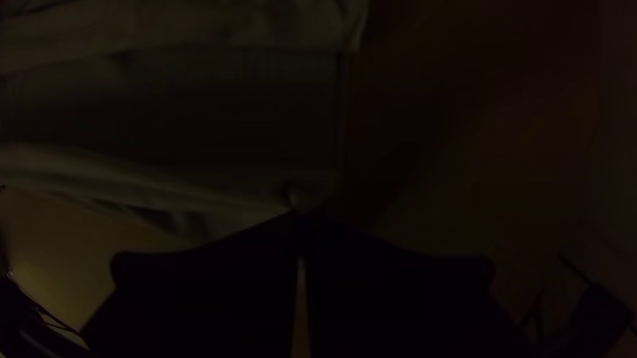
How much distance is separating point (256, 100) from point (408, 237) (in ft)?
0.489

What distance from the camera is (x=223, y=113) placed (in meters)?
0.162

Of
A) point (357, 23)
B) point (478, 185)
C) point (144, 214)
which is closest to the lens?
point (357, 23)

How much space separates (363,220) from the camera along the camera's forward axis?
0.194 m

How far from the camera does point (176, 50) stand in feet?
0.473

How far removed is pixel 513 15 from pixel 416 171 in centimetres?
14.9

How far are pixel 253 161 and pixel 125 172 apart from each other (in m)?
0.090

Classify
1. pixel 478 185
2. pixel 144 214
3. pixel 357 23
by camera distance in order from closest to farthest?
pixel 357 23 → pixel 144 214 → pixel 478 185

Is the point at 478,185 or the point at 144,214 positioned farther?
the point at 478,185

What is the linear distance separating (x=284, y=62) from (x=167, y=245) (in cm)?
14.6

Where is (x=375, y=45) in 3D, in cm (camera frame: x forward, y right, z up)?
(15.1, 3.6, 8.1)

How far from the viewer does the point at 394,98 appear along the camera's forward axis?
164 millimetres

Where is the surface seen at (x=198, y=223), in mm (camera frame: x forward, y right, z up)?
(161, -76, -30)

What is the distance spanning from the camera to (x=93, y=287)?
22.9 cm

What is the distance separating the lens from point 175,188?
0.485 ft

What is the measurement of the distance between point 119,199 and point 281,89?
0.135 m

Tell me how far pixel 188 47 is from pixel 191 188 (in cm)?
8.9

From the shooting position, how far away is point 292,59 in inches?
5.98

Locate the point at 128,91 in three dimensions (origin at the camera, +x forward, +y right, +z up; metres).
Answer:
(0.152, -0.135, 0.059)

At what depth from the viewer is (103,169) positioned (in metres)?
0.145

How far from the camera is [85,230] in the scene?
0.648 ft

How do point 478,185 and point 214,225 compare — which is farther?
point 478,185

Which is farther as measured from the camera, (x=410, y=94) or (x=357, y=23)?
(x=410, y=94)
